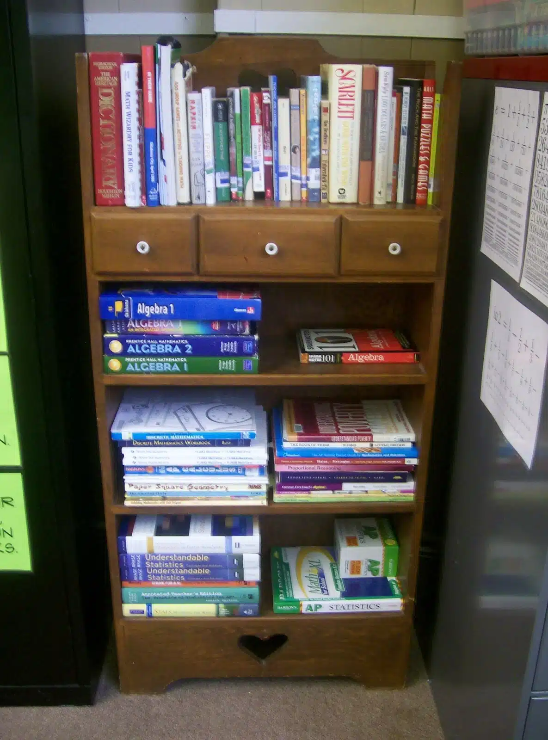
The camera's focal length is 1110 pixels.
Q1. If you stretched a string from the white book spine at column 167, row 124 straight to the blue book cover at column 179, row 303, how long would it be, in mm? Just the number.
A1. 301

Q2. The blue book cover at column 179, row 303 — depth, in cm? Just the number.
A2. 190.3

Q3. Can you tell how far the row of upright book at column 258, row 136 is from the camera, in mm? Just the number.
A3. 1862

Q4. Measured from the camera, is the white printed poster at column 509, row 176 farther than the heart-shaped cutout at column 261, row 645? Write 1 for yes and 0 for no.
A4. 0

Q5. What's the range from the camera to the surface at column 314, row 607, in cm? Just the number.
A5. 213.4

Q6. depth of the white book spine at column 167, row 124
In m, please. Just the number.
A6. 1.814

